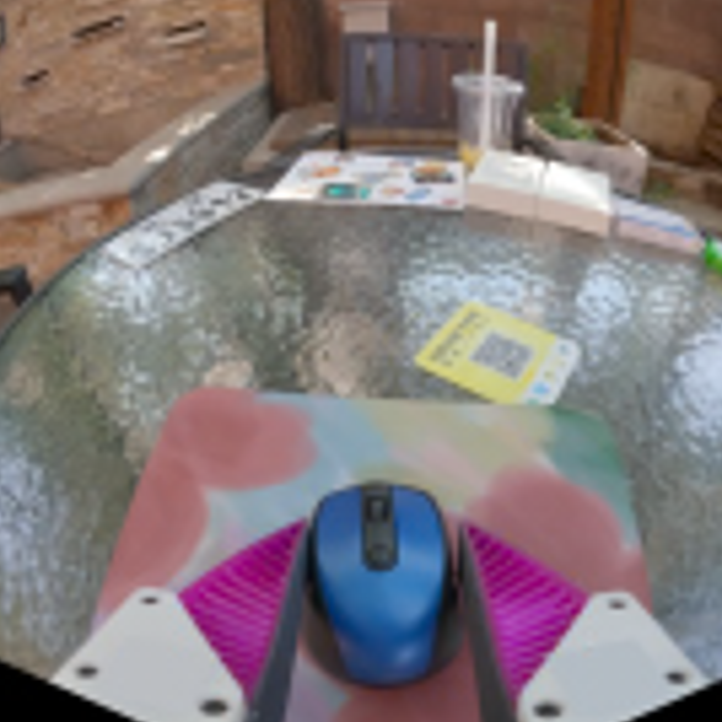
### The spot at [660, 509] — depth, in metres? Leave out the unit.
0.20

### What's the range from the camera to the spot at [72, 202], in metres? Leave out the unit.
1.40

### How far is the spot at [266, 115] from me, looking through this camera, in metres? Leave out the unit.
2.69

### Depth to the spot at [110, 45], please. Use metres. Leave out the unit.
2.42

### what depth is the spot at [13, 255] at
Use metres. Leave out the unit.
1.57

### How far back from the lens is the spot at [164, 78], in metres? Leave out the unit.
2.63

### How far is the spot at [600, 568] from where the picture was taken, in metres? Leave out the unit.
0.18

